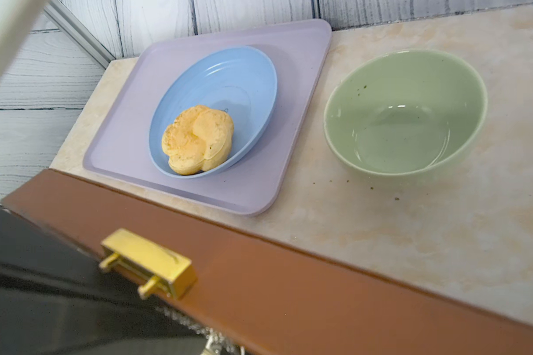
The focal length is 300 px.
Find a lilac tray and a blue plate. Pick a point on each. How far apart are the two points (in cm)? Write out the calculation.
Lilac tray: pixel (242, 188), depth ≈ 33.0 cm
Blue plate: pixel (231, 82), depth ≈ 41.0 cm
Gap across the image ≈ 13.3 cm
Depth gap = 41.0 − 33.0 = 8.0 cm
Total distance = √(gap across the image² + depth gap²) = √(13.3² + 8.0²) = 15.5 cm
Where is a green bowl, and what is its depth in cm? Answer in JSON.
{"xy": [407, 108], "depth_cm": 27.0}
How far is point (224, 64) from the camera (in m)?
0.42
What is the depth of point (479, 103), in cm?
21.6
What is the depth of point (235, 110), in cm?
38.3
